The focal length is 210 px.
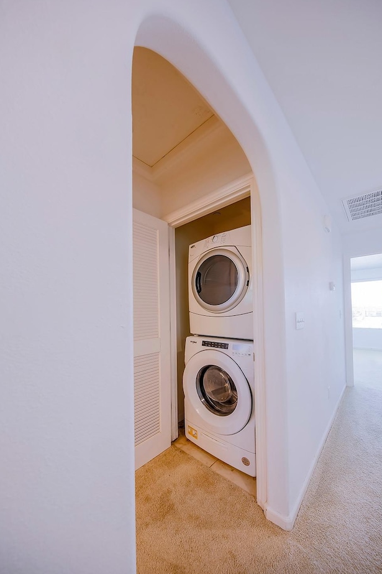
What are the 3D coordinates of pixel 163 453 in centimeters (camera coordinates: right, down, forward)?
(-23, 137, 176)

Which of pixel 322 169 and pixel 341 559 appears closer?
pixel 341 559

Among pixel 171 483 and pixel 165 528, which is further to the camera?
pixel 171 483

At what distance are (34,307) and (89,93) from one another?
401mm

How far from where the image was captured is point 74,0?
1.27ft

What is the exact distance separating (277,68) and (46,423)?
5.34ft

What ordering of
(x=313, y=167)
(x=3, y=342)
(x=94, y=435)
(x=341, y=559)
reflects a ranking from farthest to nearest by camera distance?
(x=313, y=167) > (x=341, y=559) > (x=94, y=435) > (x=3, y=342)

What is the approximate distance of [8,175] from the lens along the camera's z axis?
0.30 metres

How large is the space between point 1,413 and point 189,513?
152 cm

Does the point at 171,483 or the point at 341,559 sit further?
the point at 171,483

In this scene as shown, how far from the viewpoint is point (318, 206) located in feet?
6.76

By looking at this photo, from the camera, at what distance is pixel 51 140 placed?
346mm

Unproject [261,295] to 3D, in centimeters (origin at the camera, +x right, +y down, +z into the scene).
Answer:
(43, 5, 129)

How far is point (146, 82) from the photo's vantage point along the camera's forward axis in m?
1.14

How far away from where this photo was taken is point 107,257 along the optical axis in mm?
416

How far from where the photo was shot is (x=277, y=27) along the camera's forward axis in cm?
91

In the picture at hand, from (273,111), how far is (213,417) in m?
2.08

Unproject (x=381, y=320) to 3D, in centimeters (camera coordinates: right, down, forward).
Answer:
(509, 90, 568)

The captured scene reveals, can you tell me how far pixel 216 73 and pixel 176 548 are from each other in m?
2.14

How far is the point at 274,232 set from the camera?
1.21 metres

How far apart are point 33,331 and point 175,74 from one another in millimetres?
1398

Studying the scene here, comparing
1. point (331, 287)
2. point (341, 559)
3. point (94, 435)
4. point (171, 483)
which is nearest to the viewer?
point (94, 435)

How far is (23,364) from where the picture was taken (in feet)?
1.00
